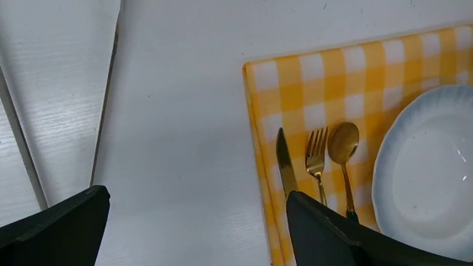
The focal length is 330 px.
* **gap fingertips the fork at (314, 159):** 239 millimetres.
* **L/R of the spoon at (345, 138) w.r.t. gripper:** Right.
* **L/R offset to the knife at (282, 154):** 81 millimetres right.
